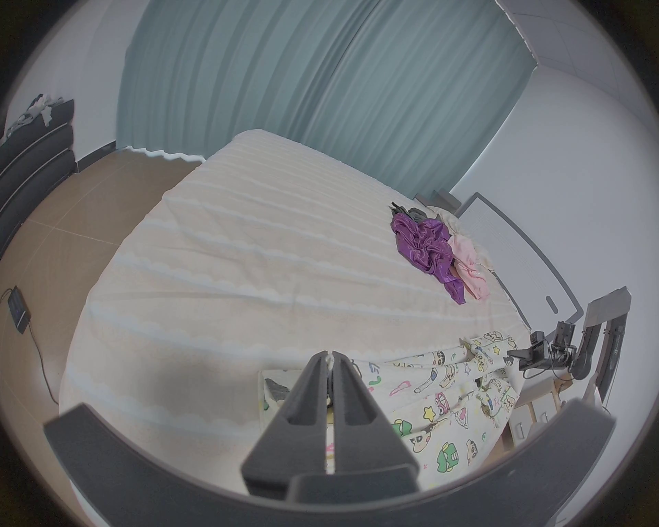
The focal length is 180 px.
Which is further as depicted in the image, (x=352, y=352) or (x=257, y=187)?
(x=257, y=187)

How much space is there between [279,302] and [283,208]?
237mm

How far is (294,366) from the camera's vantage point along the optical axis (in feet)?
0.569

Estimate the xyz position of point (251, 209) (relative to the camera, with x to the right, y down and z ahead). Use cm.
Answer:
(-15.2, -10.6, 32.9)

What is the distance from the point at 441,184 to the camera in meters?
1.687

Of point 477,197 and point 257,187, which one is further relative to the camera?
point 477,197

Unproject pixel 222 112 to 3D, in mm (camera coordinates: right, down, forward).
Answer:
(-771, -1099, 926)

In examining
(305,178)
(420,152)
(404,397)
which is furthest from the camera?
(420,152)

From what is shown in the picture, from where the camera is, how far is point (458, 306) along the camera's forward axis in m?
0.464

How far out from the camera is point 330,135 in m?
1.176

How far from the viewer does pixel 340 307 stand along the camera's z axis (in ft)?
0.854

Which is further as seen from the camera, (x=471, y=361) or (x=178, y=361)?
(x=471, y=361)

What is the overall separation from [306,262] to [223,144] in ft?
4.821

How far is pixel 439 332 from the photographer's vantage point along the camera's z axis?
32.6cm

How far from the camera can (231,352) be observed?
156mm

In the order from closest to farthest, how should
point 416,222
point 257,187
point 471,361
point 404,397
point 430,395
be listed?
point 404,397
point 430,395
point 471,361
point 257,187
point 416,222

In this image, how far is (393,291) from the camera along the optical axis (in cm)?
35.4

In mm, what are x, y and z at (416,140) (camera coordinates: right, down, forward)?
(774, -1078, 1275)

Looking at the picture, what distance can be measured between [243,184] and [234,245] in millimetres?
213

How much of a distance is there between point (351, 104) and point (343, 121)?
0.140 m

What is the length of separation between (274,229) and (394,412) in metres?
0.334

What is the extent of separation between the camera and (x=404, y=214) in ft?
2.202

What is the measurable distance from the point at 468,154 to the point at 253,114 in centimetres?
206.1
